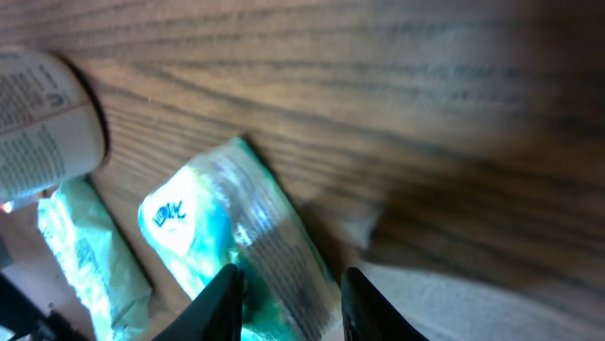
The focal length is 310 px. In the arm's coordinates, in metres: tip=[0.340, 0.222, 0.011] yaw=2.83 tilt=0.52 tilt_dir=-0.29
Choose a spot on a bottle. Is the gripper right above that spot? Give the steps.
Bottle: pixel (51, 128)
Where the gripper would land: (308, 270)
Gap right in the picture ≈ -0.126 m
Gap up in the picture ≈ 0.030 m
Picture right, in the arm's axes = (cos(yaw), sin(yaw)) = (cos(2.83), sin(2.83)) = (-0.952, 0.307)
Picture up, in the arm's axes = (-sin(yaw), cos(yaw)) = (-0.307, -0.952)
Move = gap right × picture right + gap up × picture up = -0.126 × (-0.952, 0.307) + 0.030 × (-0.307, -0.952) = (0.111, -0.067) m
New position = tip + move = (0.340, 0.222) + (0.111, -0.067) = (0.451, 0.155) m
Length of the move = √(0.111² + (-0.067)²) = 0.130 m
Lined up (within 0.02 m)? 0.130 ≥ 0.02, so no
